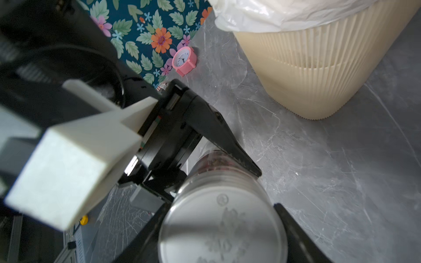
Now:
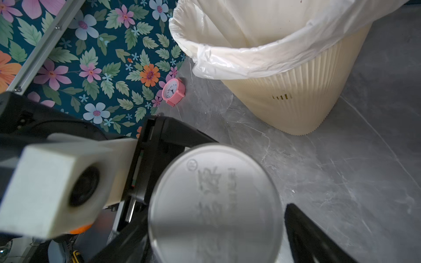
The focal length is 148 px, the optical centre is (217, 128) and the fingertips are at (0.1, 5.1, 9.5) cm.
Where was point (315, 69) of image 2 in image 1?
[362, 27]
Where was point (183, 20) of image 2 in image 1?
out of view
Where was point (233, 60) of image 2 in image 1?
[268, 3]
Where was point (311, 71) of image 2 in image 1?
[355, 30]
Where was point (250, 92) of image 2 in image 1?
[273, 57]
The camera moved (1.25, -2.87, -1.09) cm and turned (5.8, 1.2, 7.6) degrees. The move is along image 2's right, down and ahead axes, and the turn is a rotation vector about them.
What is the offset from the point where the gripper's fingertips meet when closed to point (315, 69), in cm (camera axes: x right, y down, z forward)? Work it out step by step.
In image 1: (362, 27)
Lens distortion: small
Corrected for the turn = (362, 27) rotated by (-5.8, -1.2, -7.6) degrees = (335, 33)
Disparity in y = 33 - 69 = -36 px
Pixels from centre = 33 - 128 = -95 px
Depth = (focal length * move down - pixels from centre * move ahead) / disparity = (148 * (-2.87) - (-95) * (-1.09)) / (-36) = (-424.76 - 103.55) / (-36) = -528.31 / (-36) = 14.7 cm
Right of the camera ~ 9.8 cm
Down from the camera ~ -5.5 cm
From the fingertips = (right, down, depth) - fingertips = (9.8, -5.5, 14.7) - (0.1, 5.1, 9.5) = (9.7, -10.6, 5.2) cm
Would the fingertips close on that exact spot? no
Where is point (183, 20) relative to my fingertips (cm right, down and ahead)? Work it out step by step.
In image 1: out of view, so can't triangulate
Estimated depth ~ 23.1 cm
Right of the camera ~ -5.4 cm
Down from the camera ~ -15.8 cm
From the fingertips = (right, down, depth) - fingertips = (-5.4, -15.8, 23.1) - (0.1, 5.1, 9.5) = (-5.5, -20.9, 13.6) cm
Would the fingertips close on that exact spot? no
